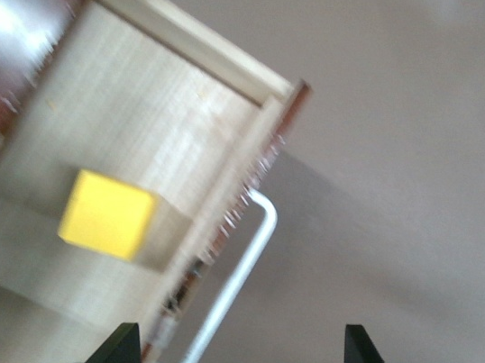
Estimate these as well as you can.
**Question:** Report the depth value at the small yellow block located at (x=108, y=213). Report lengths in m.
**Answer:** around 0.250 m

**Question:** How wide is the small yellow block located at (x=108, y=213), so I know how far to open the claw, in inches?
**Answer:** around 2.3 in

